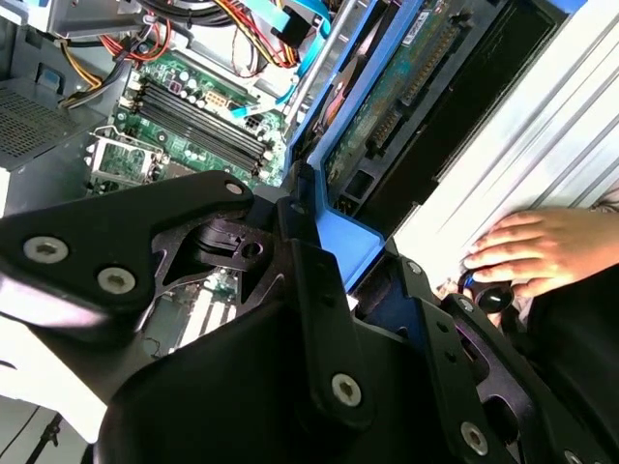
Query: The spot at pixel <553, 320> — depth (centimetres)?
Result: Approx. 69.0 cm
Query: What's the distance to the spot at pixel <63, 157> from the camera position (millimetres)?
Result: Approx. 341 mm
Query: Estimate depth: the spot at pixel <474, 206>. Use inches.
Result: Approx. 17.8 in
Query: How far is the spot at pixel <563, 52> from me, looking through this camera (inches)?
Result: Approx. 14.5 in
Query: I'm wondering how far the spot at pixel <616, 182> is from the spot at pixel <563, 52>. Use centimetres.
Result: Approx. 17.2 cm
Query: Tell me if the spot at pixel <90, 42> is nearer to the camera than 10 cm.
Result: No
